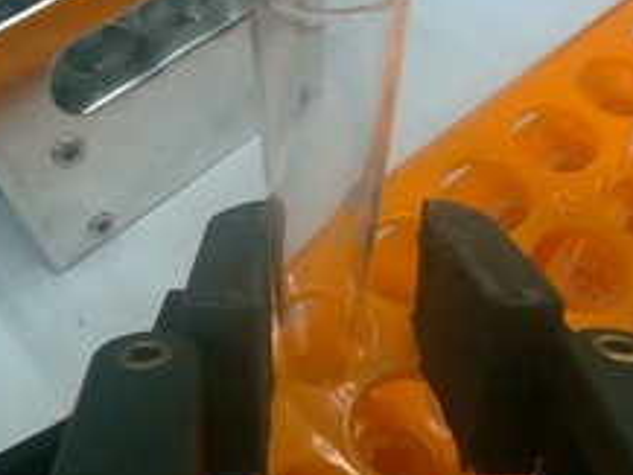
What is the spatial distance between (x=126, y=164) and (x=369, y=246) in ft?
0.32

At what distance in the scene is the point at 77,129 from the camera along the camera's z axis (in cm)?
14.6

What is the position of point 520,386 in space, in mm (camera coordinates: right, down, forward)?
(24, 17, 74)

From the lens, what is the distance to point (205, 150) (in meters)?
0.18

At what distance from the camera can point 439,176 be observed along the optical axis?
0.13 meters

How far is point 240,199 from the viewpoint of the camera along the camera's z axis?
0.19 metres

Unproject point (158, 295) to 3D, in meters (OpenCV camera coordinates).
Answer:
(-0.043, 0.016, 0.170)

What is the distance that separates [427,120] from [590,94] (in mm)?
66

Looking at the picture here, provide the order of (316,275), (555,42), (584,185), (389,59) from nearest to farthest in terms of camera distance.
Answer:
(389,59)
(316,275)
(584,185)
(555,42)

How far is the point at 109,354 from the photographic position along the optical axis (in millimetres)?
70

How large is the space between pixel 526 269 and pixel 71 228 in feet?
0.41

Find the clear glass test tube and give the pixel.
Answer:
(325, 132)

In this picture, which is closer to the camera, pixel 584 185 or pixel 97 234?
pixel 584 185

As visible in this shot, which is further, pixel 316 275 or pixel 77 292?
pixel 77 292

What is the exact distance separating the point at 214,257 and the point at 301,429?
0.115 ft

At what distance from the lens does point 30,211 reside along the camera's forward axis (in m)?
0.15

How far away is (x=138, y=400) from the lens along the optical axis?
0.204 feet

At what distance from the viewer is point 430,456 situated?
10.1 centimetres
